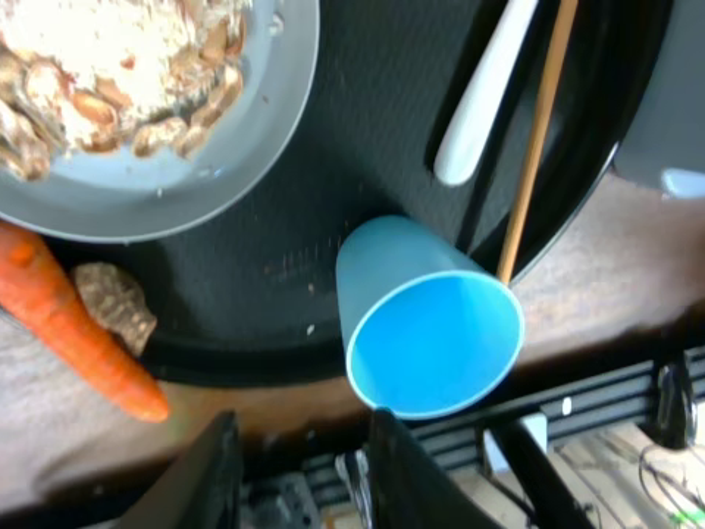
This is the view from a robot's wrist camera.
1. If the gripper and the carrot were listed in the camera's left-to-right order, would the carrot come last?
no
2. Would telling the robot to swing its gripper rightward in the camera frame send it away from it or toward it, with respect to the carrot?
away from it
